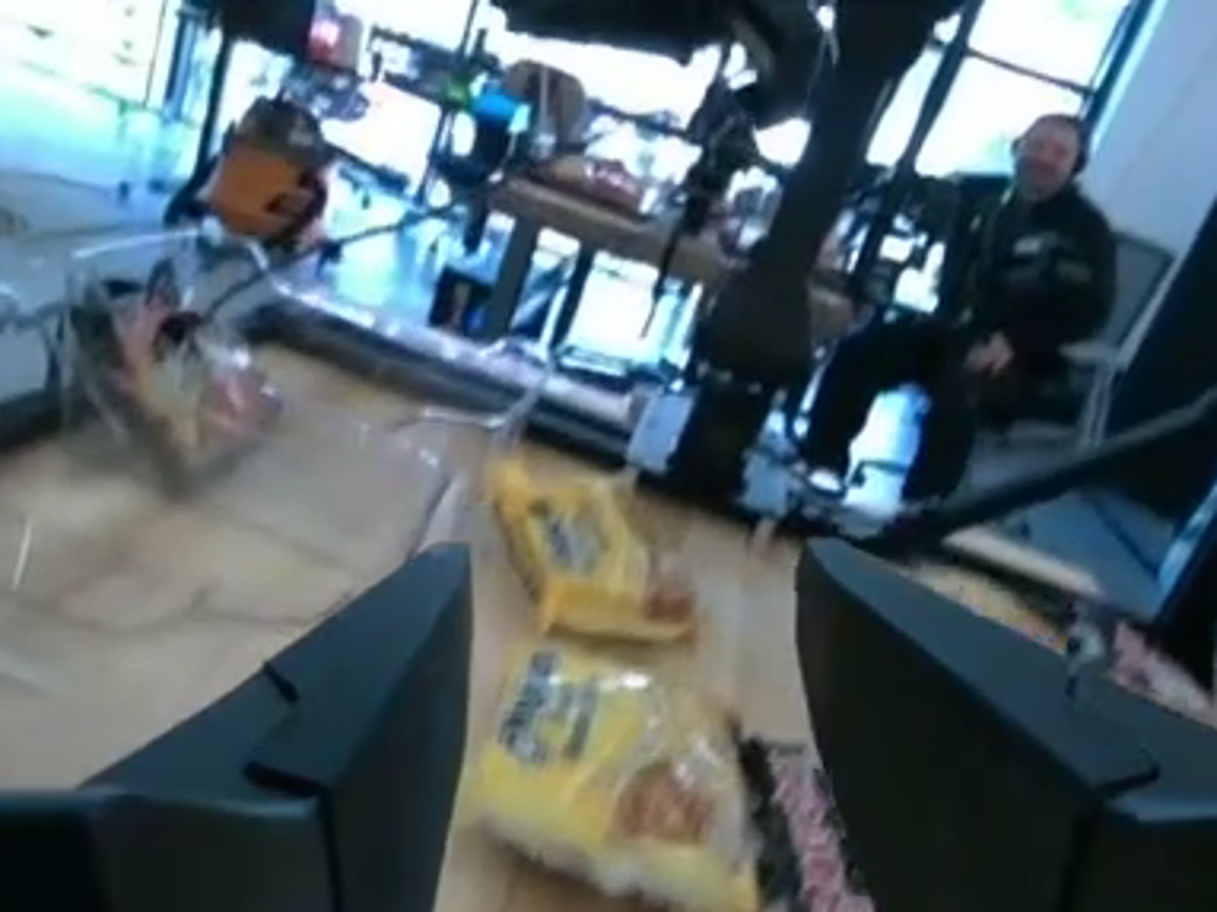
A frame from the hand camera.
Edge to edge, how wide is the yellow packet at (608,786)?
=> Approximately 101 mm
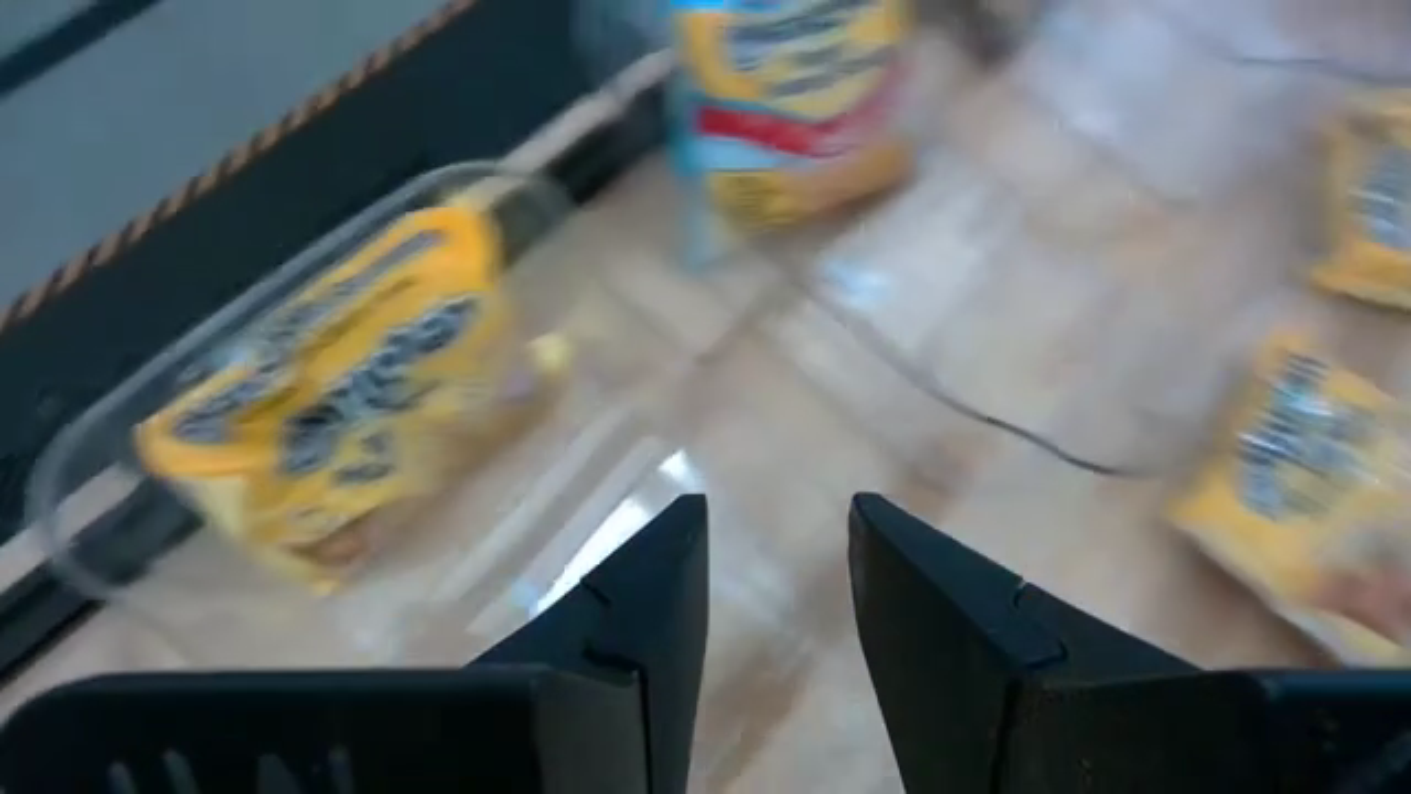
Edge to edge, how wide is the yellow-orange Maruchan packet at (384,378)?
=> Approximately 118 mm
